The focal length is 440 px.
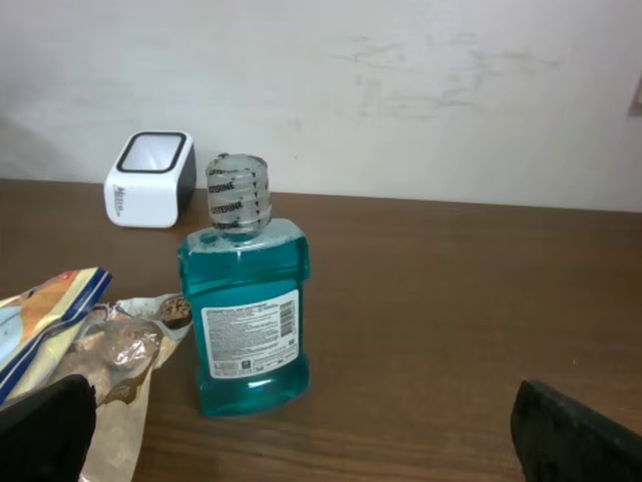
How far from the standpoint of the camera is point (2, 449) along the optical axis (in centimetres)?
6.5

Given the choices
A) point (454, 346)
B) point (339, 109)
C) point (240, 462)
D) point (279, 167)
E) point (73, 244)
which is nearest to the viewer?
point (240, 462)

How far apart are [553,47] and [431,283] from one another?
0.326 metres

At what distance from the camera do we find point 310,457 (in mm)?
270

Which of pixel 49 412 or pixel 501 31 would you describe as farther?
pixel 501 31

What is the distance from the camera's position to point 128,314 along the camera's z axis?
1.128 feet

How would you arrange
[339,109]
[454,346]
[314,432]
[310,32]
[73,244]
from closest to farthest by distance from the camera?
[314,432], [454,346], [73,244], [310,32], [339,109]

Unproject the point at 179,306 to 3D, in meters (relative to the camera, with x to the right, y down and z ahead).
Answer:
(-0.114, 0.053, 0.347)

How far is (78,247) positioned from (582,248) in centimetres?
58.1

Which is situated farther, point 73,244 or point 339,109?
point 339,109

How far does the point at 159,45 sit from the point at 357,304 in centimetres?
42.5

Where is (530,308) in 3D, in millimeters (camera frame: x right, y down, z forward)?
(193, 63, 410)

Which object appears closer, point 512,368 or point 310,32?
point 512,368

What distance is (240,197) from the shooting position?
0.226 meters

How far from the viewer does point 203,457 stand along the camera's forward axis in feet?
0.875

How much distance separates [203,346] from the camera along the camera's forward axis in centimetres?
25.8

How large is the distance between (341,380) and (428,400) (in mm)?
63

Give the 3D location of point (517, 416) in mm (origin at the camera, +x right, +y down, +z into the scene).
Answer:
(42, 38, 95)

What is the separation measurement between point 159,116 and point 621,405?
60.1 centimetres

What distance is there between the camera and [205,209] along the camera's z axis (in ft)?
1.914

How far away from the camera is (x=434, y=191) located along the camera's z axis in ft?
2.048

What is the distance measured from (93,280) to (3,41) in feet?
1.557

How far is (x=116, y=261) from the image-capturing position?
0.462 meters
